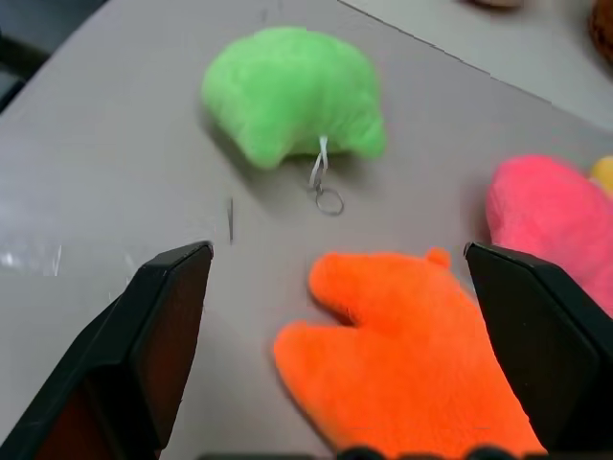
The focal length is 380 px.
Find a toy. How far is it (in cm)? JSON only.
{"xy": [285, 86], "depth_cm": 18.8}
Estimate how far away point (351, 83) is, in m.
0.204
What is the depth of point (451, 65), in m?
0.329
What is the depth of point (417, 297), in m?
0.160
